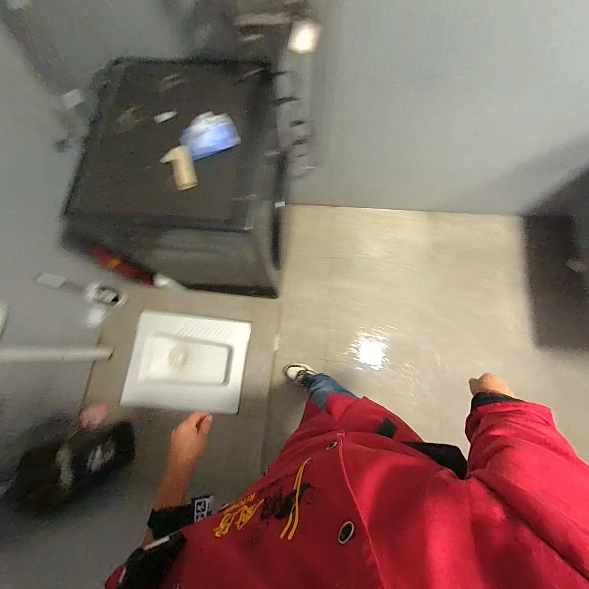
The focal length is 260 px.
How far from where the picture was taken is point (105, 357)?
1.271 meters

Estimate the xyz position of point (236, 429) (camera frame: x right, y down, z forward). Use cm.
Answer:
(-26.9, 62.6, 118.8)

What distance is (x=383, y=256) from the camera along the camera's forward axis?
1.588m

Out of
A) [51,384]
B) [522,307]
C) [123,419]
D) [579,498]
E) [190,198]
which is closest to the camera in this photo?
[579,498]

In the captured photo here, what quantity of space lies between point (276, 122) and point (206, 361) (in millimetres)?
1299

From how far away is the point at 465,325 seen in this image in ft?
4.861

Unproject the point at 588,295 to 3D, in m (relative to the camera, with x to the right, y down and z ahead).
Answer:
(1.488, 0.004, 1.293)

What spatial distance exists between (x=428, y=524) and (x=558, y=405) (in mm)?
1981

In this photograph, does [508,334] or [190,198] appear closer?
[190,198]

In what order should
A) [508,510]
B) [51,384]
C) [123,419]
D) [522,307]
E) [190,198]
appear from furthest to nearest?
[522,307] > [123,419] > [51,384] > [190,198] > [508,510]

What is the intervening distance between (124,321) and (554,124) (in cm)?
240.0

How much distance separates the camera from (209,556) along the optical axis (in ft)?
0.715

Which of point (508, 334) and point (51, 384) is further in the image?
point (508, 334)

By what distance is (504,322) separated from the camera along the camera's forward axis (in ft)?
4.802

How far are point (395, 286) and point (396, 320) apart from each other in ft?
0.668

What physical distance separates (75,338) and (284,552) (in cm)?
144.4

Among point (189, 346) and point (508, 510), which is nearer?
point (508, 510)

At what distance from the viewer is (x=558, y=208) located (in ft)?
4.520

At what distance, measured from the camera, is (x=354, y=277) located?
1.566 meters

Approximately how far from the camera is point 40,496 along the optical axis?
955 millimetres

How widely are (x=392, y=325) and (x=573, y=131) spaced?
1.243 metres

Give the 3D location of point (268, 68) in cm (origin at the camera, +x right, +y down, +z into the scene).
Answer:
(-8.0, -69.9, 78.9)

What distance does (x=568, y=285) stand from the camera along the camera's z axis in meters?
1.384
